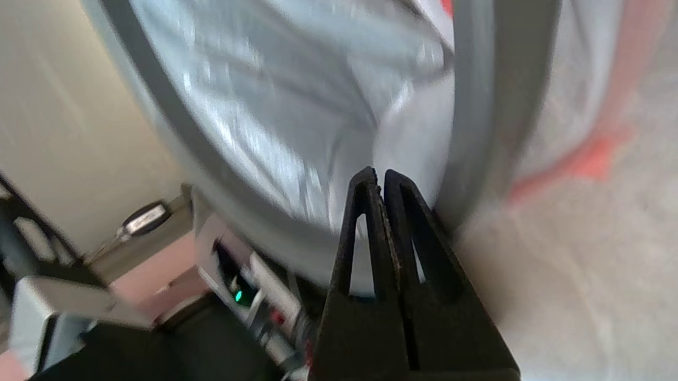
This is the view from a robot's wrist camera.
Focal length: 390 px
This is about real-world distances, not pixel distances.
Now find how far the spot at [198, 124] is from the spot at [544, 330]. Answer in a sentence. The spot at [544, 330] and the spot at [198, 124] sit about 51 centimetres from each other.
camera to the spot at [505, 288] distance pls
Answer in a sentence. The spot at [505, 288] lies at roughly 53 centimetres from the camera.
Could you check if the spot at [564, 173] is closer to the camera than 30 centimetres? (Y/N) N
What's the z-distance of the spot at [222, 153] from the camera? Answer in a sentence. The distance between the lens and the spot at [222, 153] is 25 centimetres.
What's the depth to the spot at [223, 108]? Answer in a sentence. Looking through the camera, the spot at [223, 108] is about 24 centimetres away.
What's the 3D distance the spot at [505, 288] to the spot at [223, 108]? Answer in a sentence. The vector from the spot at [505, 288] to the spot at [223, 108] has a length of 45 centimetres.
Estimate depth: the spot at [198, 124]. Answer in a sentence. From the lens, the spot at [198, 124] is about 25 centimetres away.
Would the spot at [544, 330] be more than 30 centimetres from the camera in this shot? (Y/N) Y
